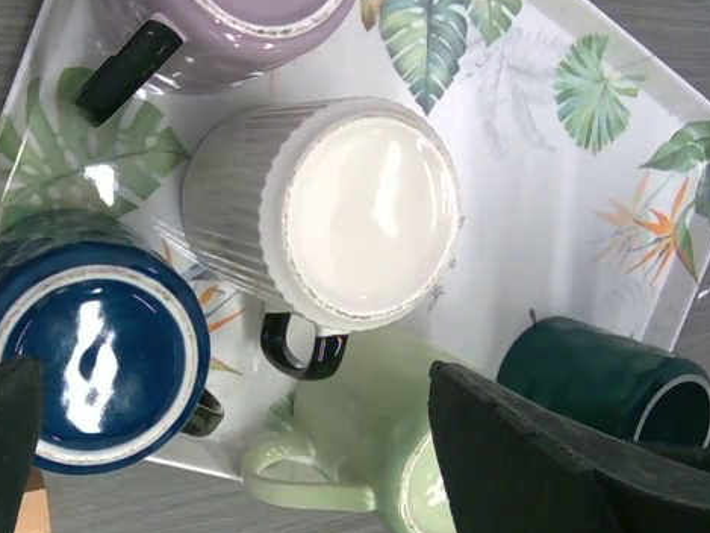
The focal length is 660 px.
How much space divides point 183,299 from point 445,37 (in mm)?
219

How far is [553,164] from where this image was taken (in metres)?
0.416

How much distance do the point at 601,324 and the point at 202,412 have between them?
0.306 meters

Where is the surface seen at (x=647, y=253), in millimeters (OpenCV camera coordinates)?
(194, -8, 479)

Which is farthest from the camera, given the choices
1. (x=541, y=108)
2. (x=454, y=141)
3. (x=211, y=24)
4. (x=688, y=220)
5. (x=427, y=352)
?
(x=688, y=220)

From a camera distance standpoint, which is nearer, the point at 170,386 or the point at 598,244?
the point at 170,386

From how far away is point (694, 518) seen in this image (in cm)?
6.7

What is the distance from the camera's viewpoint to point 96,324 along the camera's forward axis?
0.664 ft

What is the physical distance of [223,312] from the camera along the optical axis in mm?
316

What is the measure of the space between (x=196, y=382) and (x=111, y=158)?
114 mm

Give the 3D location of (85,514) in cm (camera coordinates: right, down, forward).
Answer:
(-13.2, 12.2, 30.1)

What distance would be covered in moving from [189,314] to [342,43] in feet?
0.567

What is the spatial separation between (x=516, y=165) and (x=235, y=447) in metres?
0.226

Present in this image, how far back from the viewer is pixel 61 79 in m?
0.261

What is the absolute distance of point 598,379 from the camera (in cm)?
38.2

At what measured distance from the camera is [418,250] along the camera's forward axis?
24.9cm

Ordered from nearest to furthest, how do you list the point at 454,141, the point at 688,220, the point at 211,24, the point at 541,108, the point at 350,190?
the point at 211,24 → the point at 350,190 → the point at 454,141 → the point at 541,108 → the point at 688,220

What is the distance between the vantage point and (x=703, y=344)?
0.539 meters

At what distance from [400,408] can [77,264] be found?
0.506ft

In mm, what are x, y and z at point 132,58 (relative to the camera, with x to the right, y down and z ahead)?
(-74, -70, 212)

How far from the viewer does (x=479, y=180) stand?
38.6 centimetres

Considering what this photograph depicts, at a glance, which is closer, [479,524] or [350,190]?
[479,524]

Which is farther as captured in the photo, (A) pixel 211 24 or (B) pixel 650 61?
(B) pixel 650 61
